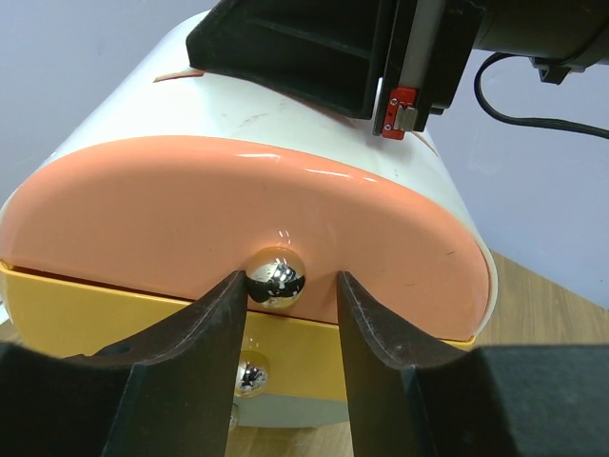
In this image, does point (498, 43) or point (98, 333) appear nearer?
point (498, 43)

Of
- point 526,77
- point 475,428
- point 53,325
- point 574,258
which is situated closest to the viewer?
point 475,428

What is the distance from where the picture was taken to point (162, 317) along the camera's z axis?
0.159 meters

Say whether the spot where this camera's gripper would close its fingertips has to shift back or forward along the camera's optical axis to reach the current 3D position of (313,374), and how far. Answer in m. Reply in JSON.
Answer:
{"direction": "forward", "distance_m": 0.045}

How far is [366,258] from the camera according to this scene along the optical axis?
138 millimetres

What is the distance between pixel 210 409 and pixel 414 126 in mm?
102

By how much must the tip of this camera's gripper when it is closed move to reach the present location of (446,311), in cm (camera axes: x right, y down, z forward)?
(6.7, 1.5, 1.2)

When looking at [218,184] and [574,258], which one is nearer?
[218,184]

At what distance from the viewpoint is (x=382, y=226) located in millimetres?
128

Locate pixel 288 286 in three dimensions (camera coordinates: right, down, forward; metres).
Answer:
(-0.006, 0.019, 0.131)

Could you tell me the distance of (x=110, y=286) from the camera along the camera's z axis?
0.499ft

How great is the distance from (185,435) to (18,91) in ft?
0.956

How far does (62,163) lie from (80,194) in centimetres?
1.1

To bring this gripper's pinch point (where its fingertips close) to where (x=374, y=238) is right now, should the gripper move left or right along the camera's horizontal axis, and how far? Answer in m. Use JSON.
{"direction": "right", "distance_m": 0.030}

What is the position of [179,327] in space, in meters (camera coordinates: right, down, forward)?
(-0.031, 0.023, 0.090)

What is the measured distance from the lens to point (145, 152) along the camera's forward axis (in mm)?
114

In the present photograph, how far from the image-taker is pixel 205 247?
0.441 feet

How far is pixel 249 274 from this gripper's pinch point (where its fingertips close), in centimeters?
2.0

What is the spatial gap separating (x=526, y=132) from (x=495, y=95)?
0.066 m

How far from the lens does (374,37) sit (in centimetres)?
11.4

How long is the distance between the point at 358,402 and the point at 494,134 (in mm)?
519

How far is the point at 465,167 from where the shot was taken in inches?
21.34

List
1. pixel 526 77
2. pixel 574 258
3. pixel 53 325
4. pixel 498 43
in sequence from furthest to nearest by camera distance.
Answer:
1. pixel 574 258
2. pixel 526 77
3. pixel 53 325
4. pixel 498 43

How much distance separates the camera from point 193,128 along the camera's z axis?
4.69 inches

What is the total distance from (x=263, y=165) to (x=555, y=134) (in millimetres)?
503

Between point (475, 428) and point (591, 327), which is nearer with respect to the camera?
point (475, 428)

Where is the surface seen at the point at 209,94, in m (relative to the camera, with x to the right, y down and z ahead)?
(-0.036, -0.052, 0.139)
